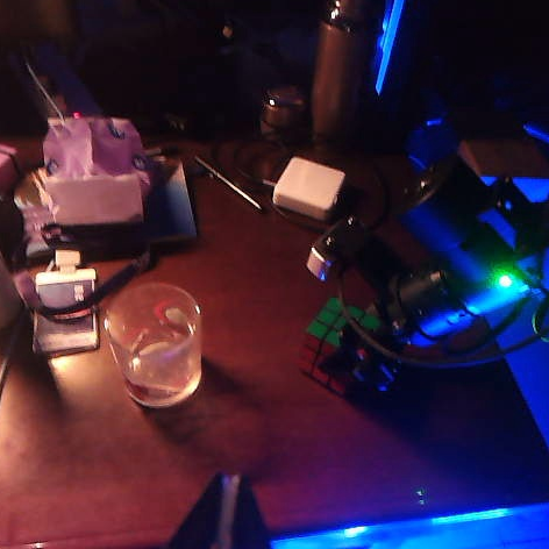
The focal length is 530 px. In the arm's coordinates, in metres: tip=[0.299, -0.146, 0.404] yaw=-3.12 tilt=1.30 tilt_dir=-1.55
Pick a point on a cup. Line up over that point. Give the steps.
Cup: pixel (152, 357)
Where the gripper would land: below the picture
Gap right in the picture ≈ -0.096 m
Gap up in the picture ≈ 0.222 m
Picture right, in the arm's axes = (cos(yaw), sin(yaw)) = (cos(-3.12), sin(-3.12)) = (-1.000, -0.022)
Picture up, in the arm's axes = (-sin(yaw), cos(yaw)) = (0.022, -1.000)
Move = gap right · picture right + gap up · picture up = -0.096 · (-1.000, -0.022) + 0.222 · (0.022, -1.000) = (0.101, -0.220) m
Target = tip + move = (0.299, -0.146) + (0.101, -0.220) = (0.400, -0.366) m
Length of the move = √(0.101² + (-0.220)²) = 0.242 m
Already lined up (within 0.02 m)? 0.242 ≥ 0.02, so no
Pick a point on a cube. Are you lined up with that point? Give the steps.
Cube: pixel (328, 346)
Where the gripper would land: below the picture
Gap right in the picture ≈ 0.055 m
Gap up in the picture ≈ 0.255 m
Picture right, in the arm's axes = (cos(yaw), sin(yaw)) = (cos(-3.12), sin(-3.12)) = (-1.000, -0.022)
Picture up, in the arm's axes = (-sin(yaw), cos(yaw)) = (0.022, -1.000)
Move = gap right · picture right + gap up · picture up = 0.055 · (-1.000, -0.022) + 0.255 · (0.022, -1.000) = (-0.049, -0.256) m
Target = tip + move = (0.299, -0.146) + (-0.049, -0.256) = (0.250, -0.402) m
Length of the move = √((-0.049)² + (-0.256)²) = 0.261 m
Lined up (within 0.02 m)? 0.261 ≥ 0.02, so no
